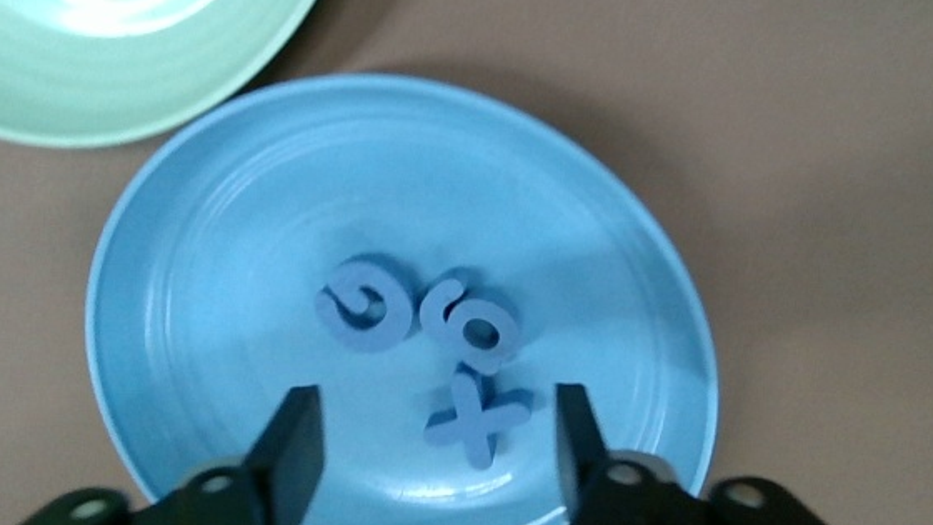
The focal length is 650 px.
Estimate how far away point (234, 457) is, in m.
0.236
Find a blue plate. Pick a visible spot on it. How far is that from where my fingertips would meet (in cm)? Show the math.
Where the fingertips would meet: pixel (437, 410), depth ≈ 16.4 cm
Blue plate: pixel (312, 174), depth ≈ 20.2 cm
Ahead = object depth − fingertip depth = 20.2 − 16.4 = 3.8 cm
Right of the fingertips ≈ -4.2 cm
Down from the fingertips ≈ -6.0 cm
Distance = √(ahead² + right² + down²) = √(3.8² + (-4.2)² + (-6.0)²) = 8.3 cm
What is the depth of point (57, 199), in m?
0.230
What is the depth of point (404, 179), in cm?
19.9
